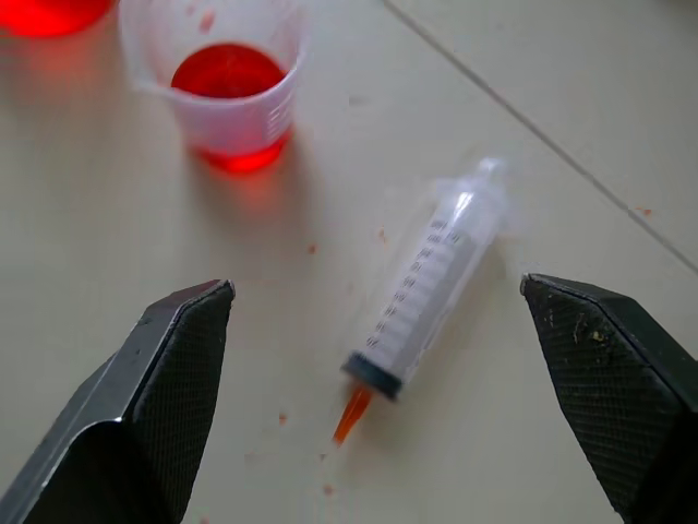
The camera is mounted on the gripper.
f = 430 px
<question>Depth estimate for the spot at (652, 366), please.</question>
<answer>0.062 m</answer>
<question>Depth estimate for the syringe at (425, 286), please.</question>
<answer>0.251 m</answer>
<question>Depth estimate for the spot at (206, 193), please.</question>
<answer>0.259 m</answer>
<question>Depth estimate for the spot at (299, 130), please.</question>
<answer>0.275 m</answer>
